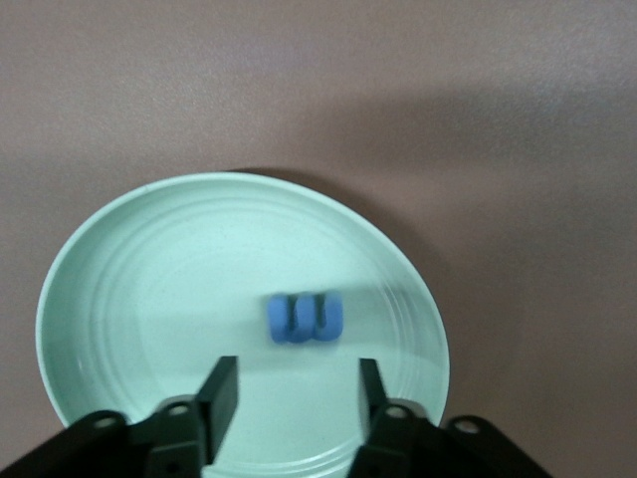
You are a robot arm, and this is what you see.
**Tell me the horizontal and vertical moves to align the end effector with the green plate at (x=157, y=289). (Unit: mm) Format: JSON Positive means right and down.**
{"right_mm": -75, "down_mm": -35}

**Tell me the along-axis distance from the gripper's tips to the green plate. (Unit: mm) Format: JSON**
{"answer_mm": 38}

